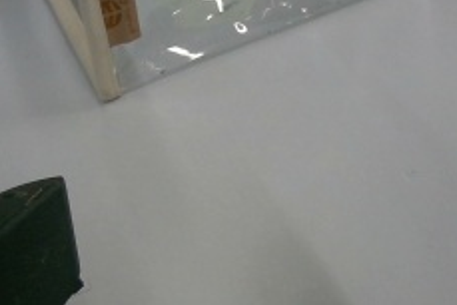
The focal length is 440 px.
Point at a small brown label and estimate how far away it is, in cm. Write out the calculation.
Position in the image: (116, 10)
Opposite edges: (101, 13), (134, 5)
Apparent size = sqrt((134 - 101)**2 + (13 - 5)**2) = 34 px
Physical size ~ 1.5 cm
Depth = focal length * physical size / apparent size = 440 * 1.5 / 34 = 19.4 cm
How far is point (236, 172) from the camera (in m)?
0.20
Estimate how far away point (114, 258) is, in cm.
18.0
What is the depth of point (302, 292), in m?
0.17
